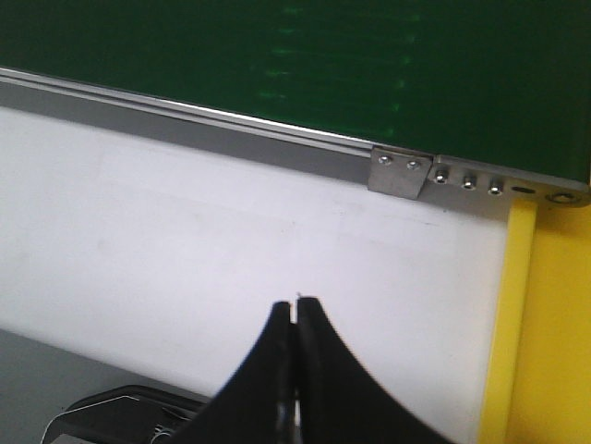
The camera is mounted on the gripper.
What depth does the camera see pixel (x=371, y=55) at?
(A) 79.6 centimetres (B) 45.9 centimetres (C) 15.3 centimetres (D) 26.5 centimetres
(D) 26.5 centimetres
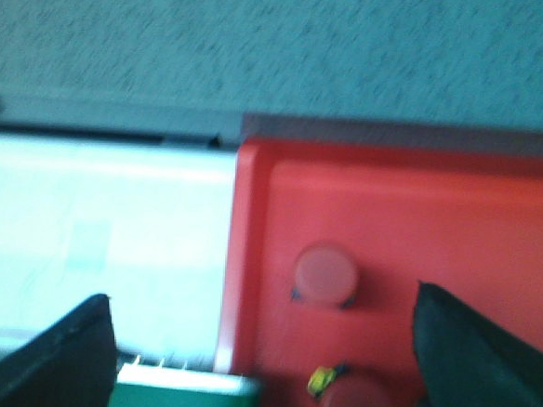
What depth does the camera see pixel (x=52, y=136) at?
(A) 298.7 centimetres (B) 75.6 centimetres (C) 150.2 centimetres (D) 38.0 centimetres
(D) 38.0 centimetres
